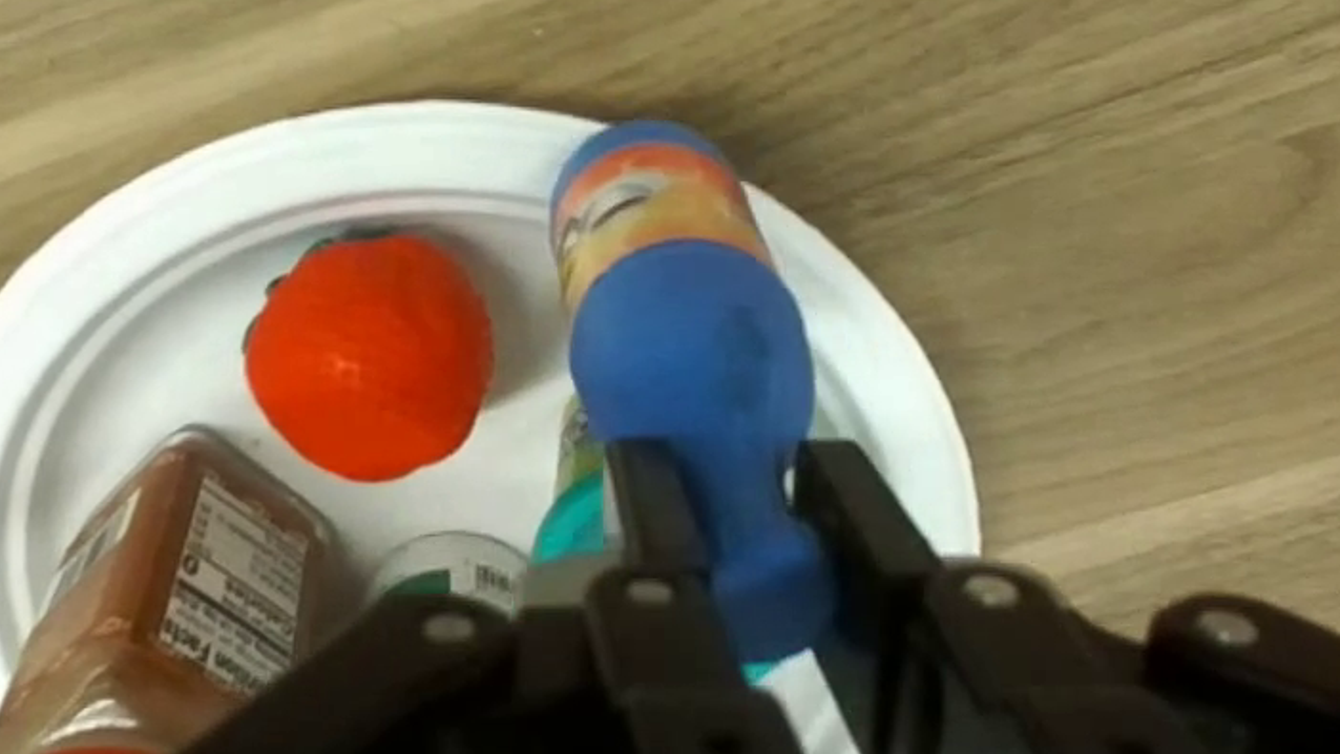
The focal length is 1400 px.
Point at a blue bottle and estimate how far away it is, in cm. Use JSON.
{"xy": [688, 350], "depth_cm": 17.9}
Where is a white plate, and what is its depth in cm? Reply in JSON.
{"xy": [94, 365], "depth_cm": 27.8}
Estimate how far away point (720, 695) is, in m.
0.104
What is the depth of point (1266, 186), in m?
0.272
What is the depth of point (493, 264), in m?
0.275
